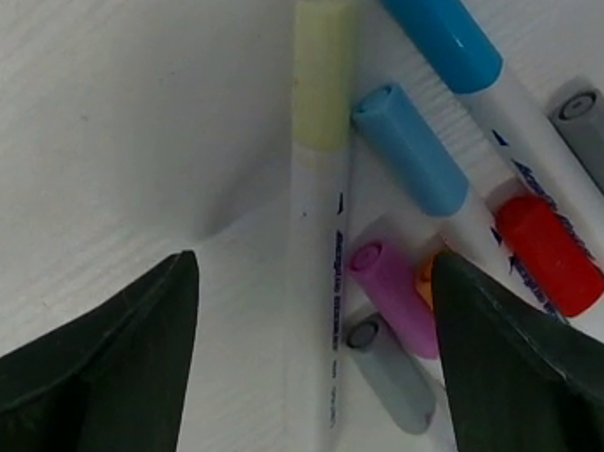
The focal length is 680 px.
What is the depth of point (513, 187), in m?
0.157
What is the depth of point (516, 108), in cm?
14.6
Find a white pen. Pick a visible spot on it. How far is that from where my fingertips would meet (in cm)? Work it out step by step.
Where the fingertips would meet: pixel (313, 236), depth ≈ 14.9 cm
White pen: pixel (324, 21), depth ≈ 13.7 cm
Ahead = object depth - fingertip depth = 13.7 - 14.9 = -1.2 cm
Right of the fingertips ≈ 0.2 cm
Down from the fingertips ≈ -4.5 cm
Distance = √(ahead² + right² + down²) = √((-1.2)² + 0.2² + (-4.5)²) = 4.7 cm
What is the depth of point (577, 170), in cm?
15.3
